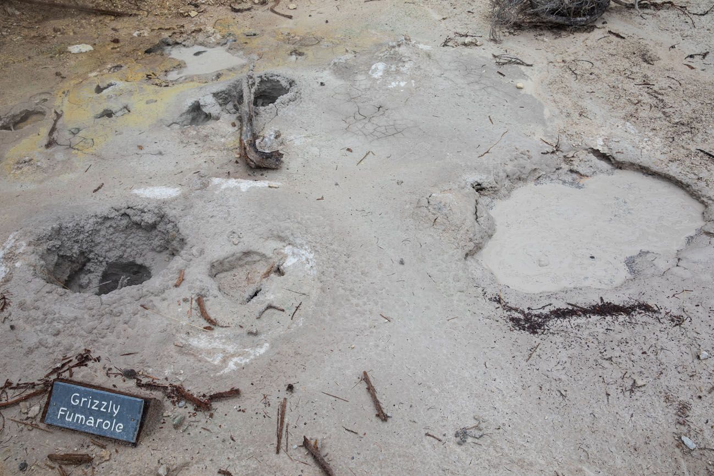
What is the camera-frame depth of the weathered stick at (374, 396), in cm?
355.5
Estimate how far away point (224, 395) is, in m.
3.529
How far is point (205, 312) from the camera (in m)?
4.051
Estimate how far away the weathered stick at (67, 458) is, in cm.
318.6
